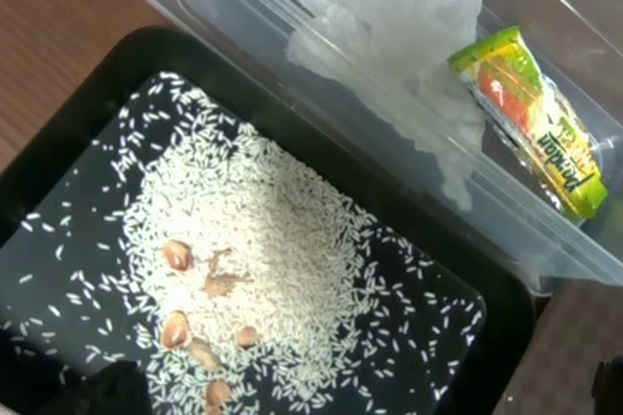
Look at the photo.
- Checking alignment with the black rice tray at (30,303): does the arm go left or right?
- Left.
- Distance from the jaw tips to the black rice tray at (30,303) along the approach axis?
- 0.157 metres.
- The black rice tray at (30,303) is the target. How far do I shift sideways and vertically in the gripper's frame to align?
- 0.172 metres left, 0.103 metres down.
